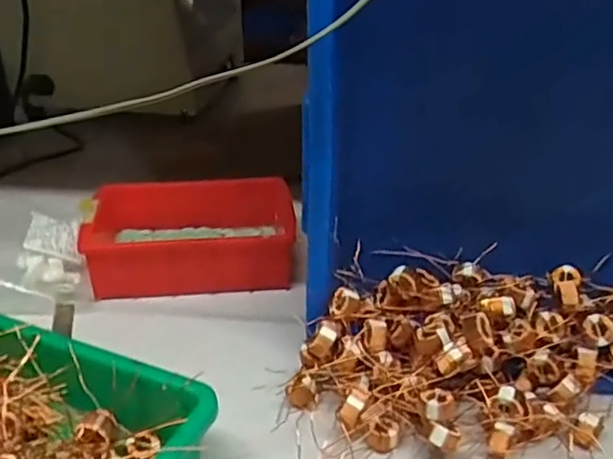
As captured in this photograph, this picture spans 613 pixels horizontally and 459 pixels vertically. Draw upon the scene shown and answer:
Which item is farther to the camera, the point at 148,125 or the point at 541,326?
the point at 148,125

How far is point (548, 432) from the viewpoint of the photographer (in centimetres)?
42.7

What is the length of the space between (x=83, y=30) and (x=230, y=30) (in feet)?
0.848

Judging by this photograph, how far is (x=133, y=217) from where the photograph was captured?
2.083 feet

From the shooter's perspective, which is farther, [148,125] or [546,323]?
[148,125]

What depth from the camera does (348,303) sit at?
0.455 metres

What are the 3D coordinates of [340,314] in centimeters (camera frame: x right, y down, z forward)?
(2.5, 6.3, 45.2)

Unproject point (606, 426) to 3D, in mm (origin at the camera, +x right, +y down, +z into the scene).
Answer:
(209, 137, 427)

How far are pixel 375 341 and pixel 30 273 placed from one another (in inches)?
13.30

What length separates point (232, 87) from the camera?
1054mm

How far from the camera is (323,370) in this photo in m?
0.456

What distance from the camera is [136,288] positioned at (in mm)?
569

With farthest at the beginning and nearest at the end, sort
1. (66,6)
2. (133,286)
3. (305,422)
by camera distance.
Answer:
(66,6) > (133,286) > (305,422)

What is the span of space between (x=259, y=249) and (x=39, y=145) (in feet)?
1.474

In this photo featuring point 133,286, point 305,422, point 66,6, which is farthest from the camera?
point 66,6

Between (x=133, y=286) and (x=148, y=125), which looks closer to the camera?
(x=133, y=286)

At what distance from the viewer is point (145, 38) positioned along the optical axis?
2.927 feet

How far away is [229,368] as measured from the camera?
606mm

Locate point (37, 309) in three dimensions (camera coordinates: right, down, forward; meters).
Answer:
(-0.242, 0.072, 0.554)

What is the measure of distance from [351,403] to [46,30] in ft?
2.439

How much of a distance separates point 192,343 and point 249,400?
0.260 feet

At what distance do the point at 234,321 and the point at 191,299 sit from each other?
0.155ft

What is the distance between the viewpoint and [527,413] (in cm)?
41.1
